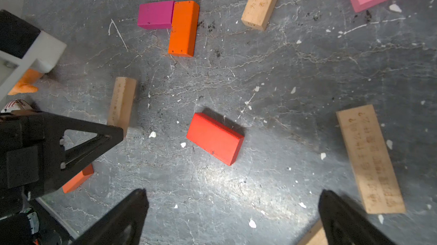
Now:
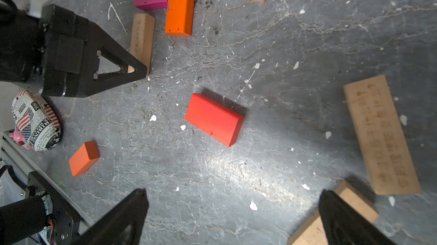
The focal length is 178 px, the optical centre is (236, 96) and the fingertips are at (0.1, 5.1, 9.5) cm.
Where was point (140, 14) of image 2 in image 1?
[142, 32]
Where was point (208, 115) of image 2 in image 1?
[209, 134]
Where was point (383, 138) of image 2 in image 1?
[372, 161]
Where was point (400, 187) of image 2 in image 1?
[388, 206]
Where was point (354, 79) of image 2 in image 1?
[346, 106]
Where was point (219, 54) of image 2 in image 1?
[220, 76]
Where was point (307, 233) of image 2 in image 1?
out of view
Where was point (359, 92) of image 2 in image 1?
[350, 118]
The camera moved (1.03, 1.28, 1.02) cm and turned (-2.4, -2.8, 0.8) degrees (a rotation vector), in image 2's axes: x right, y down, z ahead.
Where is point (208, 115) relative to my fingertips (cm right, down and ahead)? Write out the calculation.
Match in image 1: (209, 134)
Lens distortion: small
Without the rotation = (209, 134) rotated by (2.4, 2.8, -0.8) degrees = (218, 126)
Disparity in y = 126 − 115 = 11 px
Pixels from centre = 126 − 96 = 30 px
Depth = (focal length × move down − pixels from centre × move ahead) / disparity = (178 × 1.28 − 30 × 1.02) / 11 = (227.84 − 30.6) / 11 = 197.24 / 11 = 17.9 cm
Right of the camera = (x − centre x) × depth / focal length = (208 − 236) × 17.9 / 178 = -2.8 cm
Down from the camera = (y − centre y) × depth / focal length = (115 − 96) × 17.9 / 178 = 1.9 cm
Offset = (right, down, depth) − fingertips = (-2.8, 1.9, 17.9) − (0.1, 5.1, 9.5) = (-2.9, -3.2, 8.4) cm
Would the fingertips close on that exact spot? no
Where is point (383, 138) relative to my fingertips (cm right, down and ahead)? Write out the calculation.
Match in image 1: (372, 161)
Lens distortion: small, but non-square pixels can throw off triangulation
Depth ≈ 12.4 cm
Right of the camera ≈ 10.3 cm
Down from the camera ≈ 2.7 cm
Offset = (right, down, depth) − fingertips = (10.3, 2.7, 12.4) − (0.1, 5.1, 9.5) = (10.2, -2.4, 2.9) cm
Would the fingertips close on that exact spot? no
